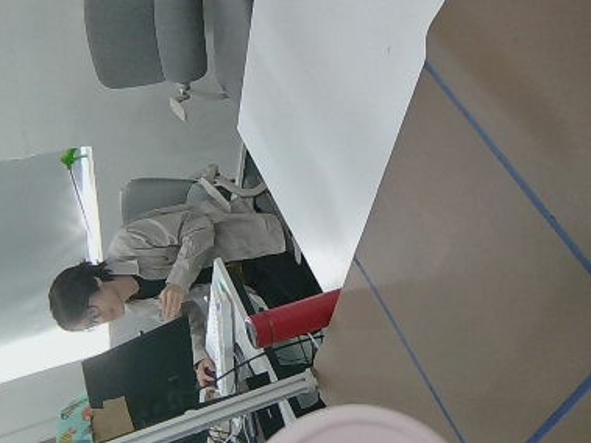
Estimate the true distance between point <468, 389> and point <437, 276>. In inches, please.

6.1 in.

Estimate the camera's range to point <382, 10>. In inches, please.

44.0 in.

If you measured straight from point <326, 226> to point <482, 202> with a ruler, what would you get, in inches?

27.2 in.

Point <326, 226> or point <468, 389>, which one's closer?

Point <468, 389>.

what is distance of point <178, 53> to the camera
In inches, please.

111.2 in.

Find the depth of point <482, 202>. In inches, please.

32.7 in.

